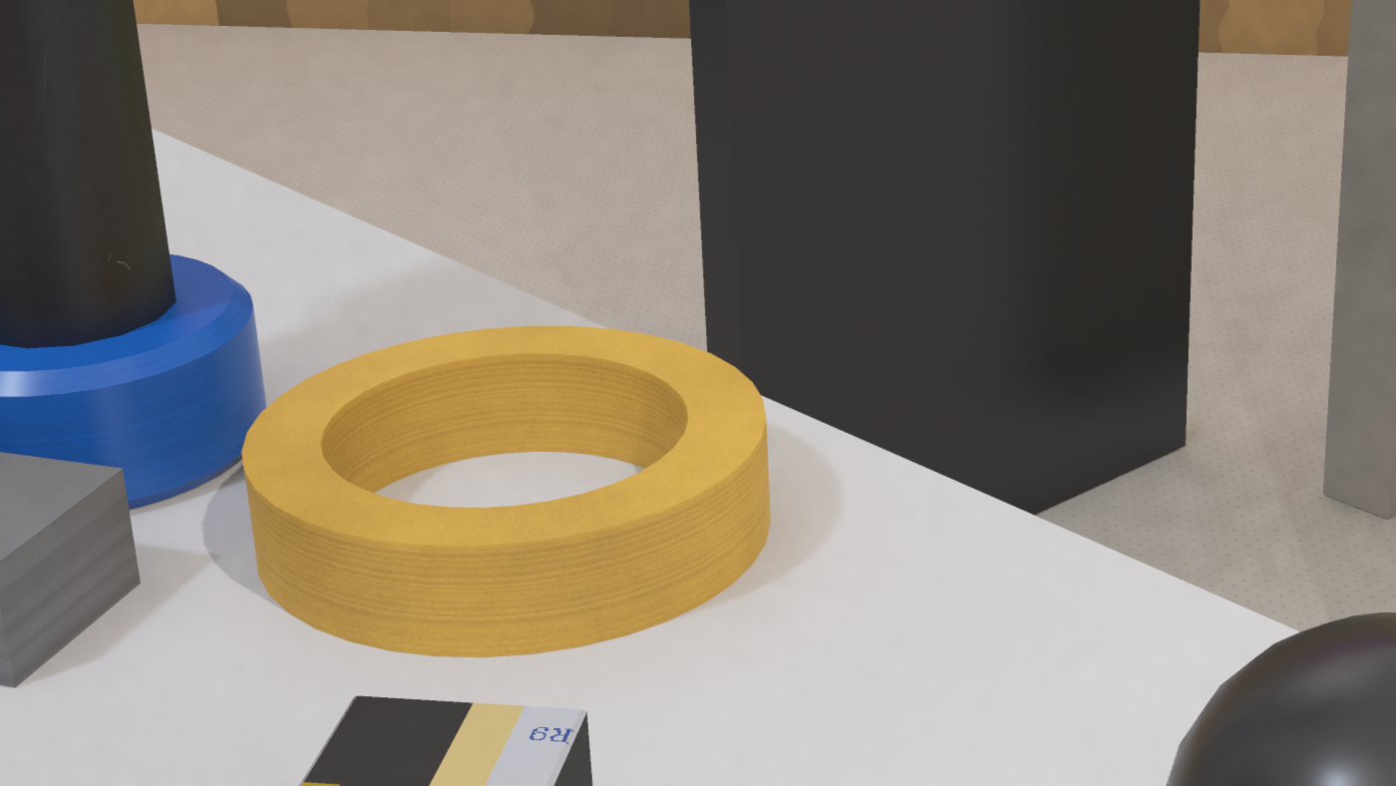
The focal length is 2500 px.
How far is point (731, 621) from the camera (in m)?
0.487
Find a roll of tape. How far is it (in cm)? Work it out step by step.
Location: (509, 554)
Endpoints: (251, 523), (767, 459)
Apparent span = √((767 − 251)² + (523 − 459)²) = 520 px
True span ≈ 10.4 cm
Depth = focal length × true span / apparent span = 2500 × 10.4 / 520 = 50.0 cm
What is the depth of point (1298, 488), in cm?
247.3
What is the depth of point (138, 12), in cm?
430.7
